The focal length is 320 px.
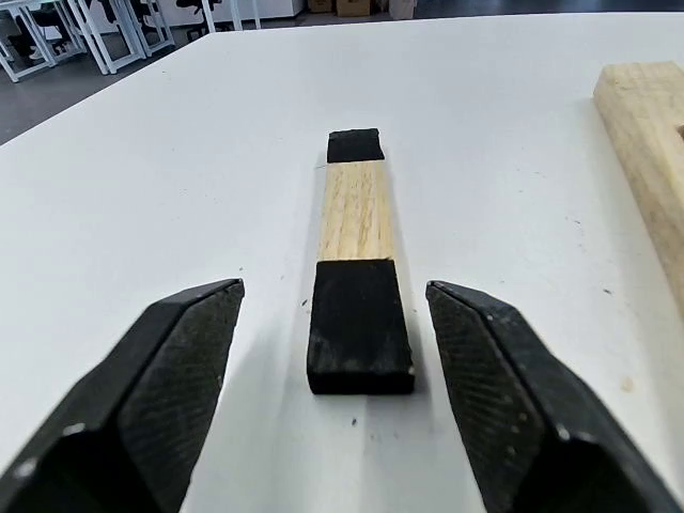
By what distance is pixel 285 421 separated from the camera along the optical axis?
0.087 metres

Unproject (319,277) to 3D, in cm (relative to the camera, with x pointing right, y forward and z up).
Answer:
(-0.8, 10.9, -0.1)

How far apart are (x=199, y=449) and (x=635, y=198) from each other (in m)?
0.181

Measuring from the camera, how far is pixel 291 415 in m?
0.088

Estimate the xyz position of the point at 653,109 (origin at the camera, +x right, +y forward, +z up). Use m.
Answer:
(0.143, 0.146, 0.075)

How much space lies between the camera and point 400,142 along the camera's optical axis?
0.604 ft

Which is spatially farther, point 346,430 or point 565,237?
point 565,237

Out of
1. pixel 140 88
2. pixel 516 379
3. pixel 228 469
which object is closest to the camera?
pixel 516 379

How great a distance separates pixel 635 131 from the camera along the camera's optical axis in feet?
0.470

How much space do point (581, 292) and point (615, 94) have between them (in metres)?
0.134

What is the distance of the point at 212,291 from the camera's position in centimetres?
8.3

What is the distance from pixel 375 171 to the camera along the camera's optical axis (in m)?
0.150

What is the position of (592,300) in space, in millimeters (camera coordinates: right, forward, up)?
(81, 104, -9)

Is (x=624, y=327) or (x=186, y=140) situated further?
(x=186, y=140)

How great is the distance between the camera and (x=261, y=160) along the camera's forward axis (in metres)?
0.184

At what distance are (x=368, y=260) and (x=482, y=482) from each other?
0.069 metres

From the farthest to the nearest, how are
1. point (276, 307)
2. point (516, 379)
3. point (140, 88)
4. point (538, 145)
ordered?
point (140, 88) → point (538, 145) → point (276, 307) → point (516, 379)

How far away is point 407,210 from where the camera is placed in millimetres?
143

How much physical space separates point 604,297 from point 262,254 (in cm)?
12.2

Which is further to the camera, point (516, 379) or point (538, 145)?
point (538, 145)

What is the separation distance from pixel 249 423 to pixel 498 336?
2.62 inches

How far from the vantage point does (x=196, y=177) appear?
0.178m
